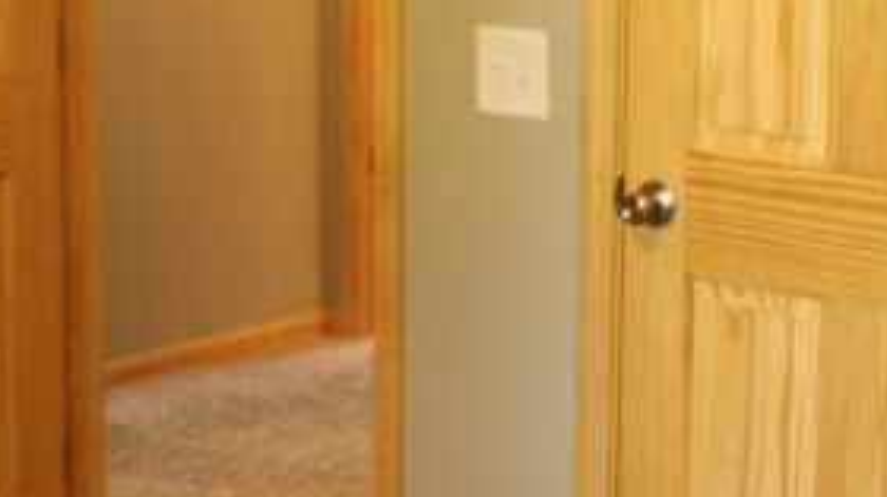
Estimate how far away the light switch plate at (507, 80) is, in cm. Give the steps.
Edges: (511, 25), (511, 120)
Real size ≈ 13.8 cm
Size in pixels = 120 − 25 = 95 px
Focal length ≈ 2300 px
Depth = focal length × real size ÷ size in pixels = 2300 × 13.8 ÷ 95 = 334.1 cm
